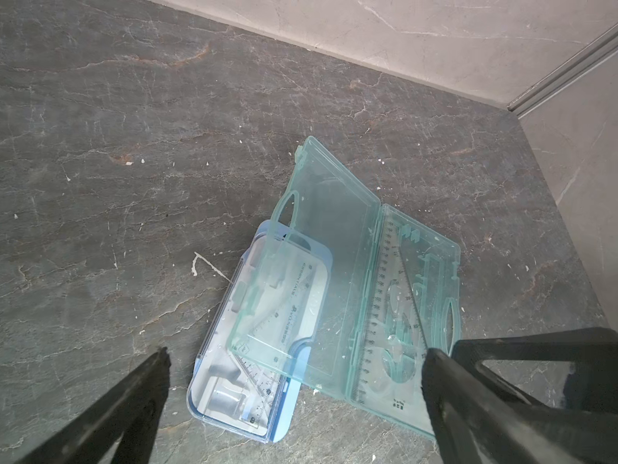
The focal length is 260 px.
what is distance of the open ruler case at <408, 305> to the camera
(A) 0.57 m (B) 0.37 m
B
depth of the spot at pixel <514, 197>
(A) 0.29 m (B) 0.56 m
B
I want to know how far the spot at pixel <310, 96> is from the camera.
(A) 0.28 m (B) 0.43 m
B
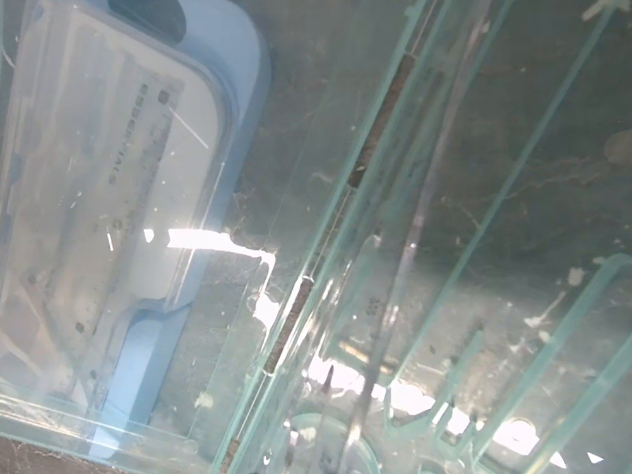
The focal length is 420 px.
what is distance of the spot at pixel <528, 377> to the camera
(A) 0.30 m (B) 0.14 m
B
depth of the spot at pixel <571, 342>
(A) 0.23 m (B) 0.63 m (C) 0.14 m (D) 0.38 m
C
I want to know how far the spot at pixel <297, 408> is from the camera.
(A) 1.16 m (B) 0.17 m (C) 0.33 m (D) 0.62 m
B
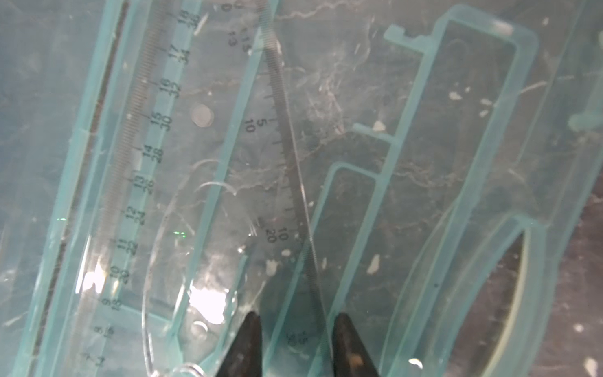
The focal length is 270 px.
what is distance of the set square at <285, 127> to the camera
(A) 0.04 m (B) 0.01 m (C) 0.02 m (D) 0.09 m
D
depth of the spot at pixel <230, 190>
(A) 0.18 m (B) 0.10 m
B
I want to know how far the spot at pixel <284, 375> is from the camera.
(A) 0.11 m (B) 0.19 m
A
